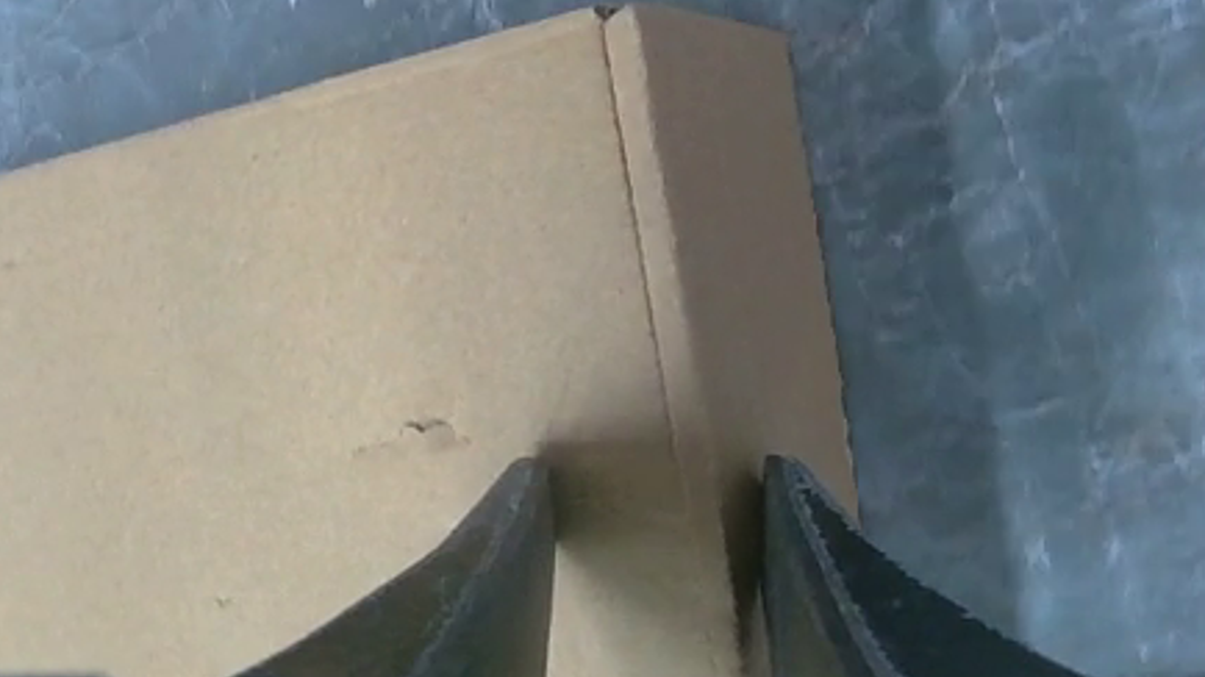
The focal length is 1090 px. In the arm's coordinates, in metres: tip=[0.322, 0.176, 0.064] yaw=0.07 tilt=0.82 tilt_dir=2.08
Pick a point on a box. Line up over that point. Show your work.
Box: at (140, 400)
Spot straight below the gripper: (661, 484)
Error right in the image ≈ -0.087 m
Error up in the image ≈ 0.007 m
Image right, in the arm's axes = (cos(yaw), sin(yaw)) = (cos(0.07), sin(0.07)) = (0.998, 0.070)
Image up, in the arm's axes = (-sin(yaw), cos(yaw)) = (-0.070, 0.998)
Move = error right · image right + error up · image up = -0.087 · (0.998, 0.070) + 0.007 · (-0.070, 0.998) = (-0.087, 0.001) m
New position = tip + move = (0.322, 0.176) + (-0.087, 0.001) = (0.235, 0.177) m
Distance to move = √((-0.087)² + 0.001²) = 0.087 m
Already lined up (within 0.02 m)? 0.087 ≥ 0.02, so no
